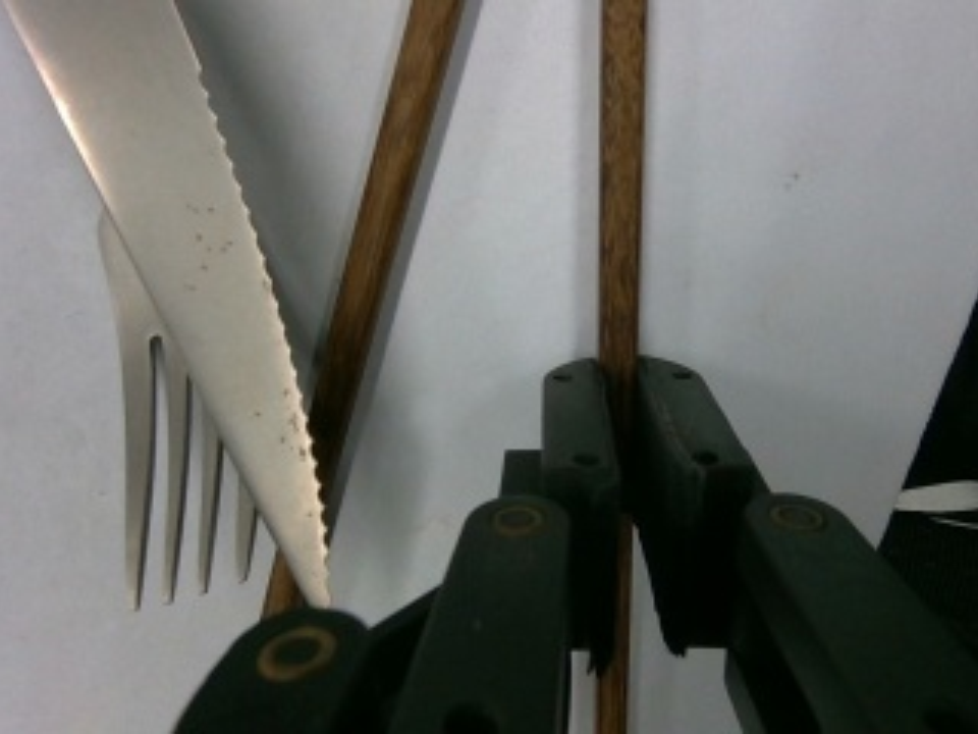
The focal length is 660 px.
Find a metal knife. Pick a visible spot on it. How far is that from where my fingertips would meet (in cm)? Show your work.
Where the fingertips would meet: pixel (622, 405), depth ≈ 11.2 cm
Metal knife: pixel (111, 47), depth ≈ 8.2 cm
Ahead = object depth − fingertip depth = 8.2 − 11.2 = -3.0 cm
Right of the fingertips ≈ -6.6 cm
Down from the fingertips ≈ -4.6 cm
Straight-line distance = √(ahead² + right² + down²) = √((-3.0)² + (-6.6)² + (-4.6)²) = 8.6 cm
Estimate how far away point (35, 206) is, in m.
0.10
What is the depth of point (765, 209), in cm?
10.2
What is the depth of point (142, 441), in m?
0.10
